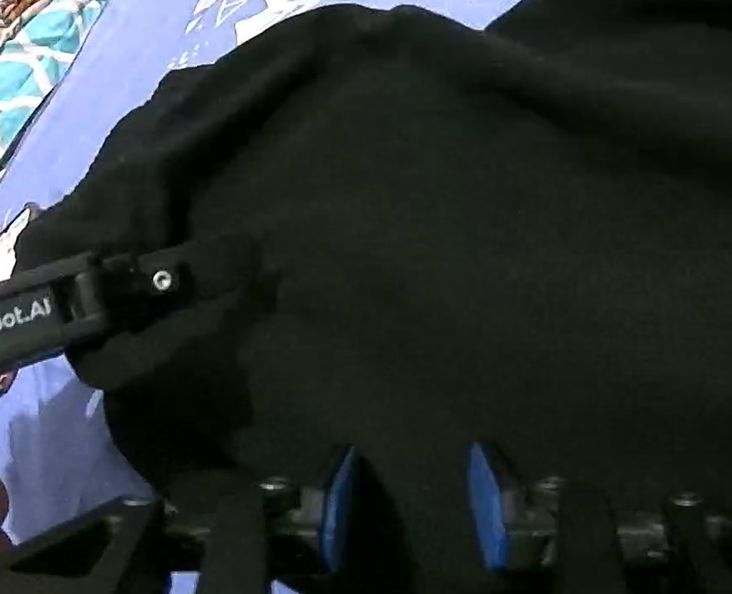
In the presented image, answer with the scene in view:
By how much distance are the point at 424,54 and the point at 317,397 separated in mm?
137

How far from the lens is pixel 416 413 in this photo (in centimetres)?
14.8

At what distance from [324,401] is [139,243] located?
0.130m

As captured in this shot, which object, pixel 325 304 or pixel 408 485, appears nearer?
pixel 408 485

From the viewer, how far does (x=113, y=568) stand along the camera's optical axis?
0.221 ft

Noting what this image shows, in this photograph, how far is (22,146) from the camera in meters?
0.632

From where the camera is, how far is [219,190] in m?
0.255

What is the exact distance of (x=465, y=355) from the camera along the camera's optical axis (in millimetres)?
155

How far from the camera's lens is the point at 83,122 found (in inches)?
20.34

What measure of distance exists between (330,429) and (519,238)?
2.85 inches

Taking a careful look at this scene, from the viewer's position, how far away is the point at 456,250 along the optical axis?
0.577ft

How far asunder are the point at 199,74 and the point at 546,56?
18.9cm

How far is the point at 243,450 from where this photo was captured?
16.5cm

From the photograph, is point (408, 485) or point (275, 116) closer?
point (408, 485)

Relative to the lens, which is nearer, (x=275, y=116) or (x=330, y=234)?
(x=330, y=234)

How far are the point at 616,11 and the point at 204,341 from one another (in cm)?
17.6

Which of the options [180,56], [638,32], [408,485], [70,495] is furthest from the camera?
[180,56]

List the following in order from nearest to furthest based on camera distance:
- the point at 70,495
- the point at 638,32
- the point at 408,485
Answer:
the point at 408,485 < the point at 638,32 < the point at 70,495

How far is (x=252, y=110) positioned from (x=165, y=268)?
114 millimetres

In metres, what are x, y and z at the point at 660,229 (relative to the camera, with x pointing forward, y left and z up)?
(0.145, -0.074, 0.018)

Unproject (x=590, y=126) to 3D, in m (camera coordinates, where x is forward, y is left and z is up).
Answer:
(0.164, -0.063, 0.049)

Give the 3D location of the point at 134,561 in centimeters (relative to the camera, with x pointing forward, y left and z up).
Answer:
(7.2, 3.1, -3.4)

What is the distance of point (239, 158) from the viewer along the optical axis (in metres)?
0.259
